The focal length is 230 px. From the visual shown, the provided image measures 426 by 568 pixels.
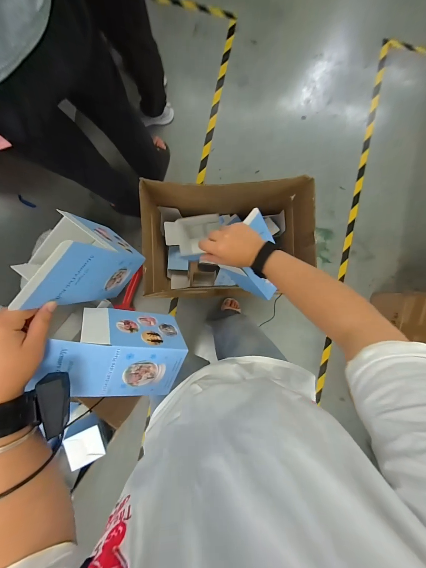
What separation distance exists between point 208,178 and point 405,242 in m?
1.27

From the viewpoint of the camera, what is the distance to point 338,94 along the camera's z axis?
1.35 m

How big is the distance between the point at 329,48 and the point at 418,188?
0.99 metres

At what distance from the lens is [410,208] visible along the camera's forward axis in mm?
1381

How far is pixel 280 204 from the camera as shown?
108.2cm

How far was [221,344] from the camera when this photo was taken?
2.608 feet

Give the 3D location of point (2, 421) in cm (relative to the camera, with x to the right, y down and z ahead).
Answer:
(-22.2, 14.5, 24.5)

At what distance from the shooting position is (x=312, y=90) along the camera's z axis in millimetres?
1367

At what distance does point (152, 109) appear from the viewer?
3.872 ft

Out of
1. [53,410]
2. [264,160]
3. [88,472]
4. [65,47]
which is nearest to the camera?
[53,410]

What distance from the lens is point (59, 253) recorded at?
247 millimetres

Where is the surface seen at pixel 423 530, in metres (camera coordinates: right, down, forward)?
(0.119, 0.139, 0.130)

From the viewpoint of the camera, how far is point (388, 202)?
1387 mm

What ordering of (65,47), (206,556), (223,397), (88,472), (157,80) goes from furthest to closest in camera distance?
(157,80), (88,472), (65,47), (223,397), (206,556)

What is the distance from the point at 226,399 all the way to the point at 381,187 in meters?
1.64

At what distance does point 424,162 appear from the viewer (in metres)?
1.40

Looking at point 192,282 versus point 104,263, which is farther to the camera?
point 192,282

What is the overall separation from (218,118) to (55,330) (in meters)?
1.37

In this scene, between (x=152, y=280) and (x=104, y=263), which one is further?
(x=152, y=280)

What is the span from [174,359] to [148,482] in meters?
0.18

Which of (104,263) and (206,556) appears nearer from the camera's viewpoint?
(206,556)

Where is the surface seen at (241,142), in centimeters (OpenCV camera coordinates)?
(16.3, -81.4, 133.1)

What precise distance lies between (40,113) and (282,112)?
4.322 ft
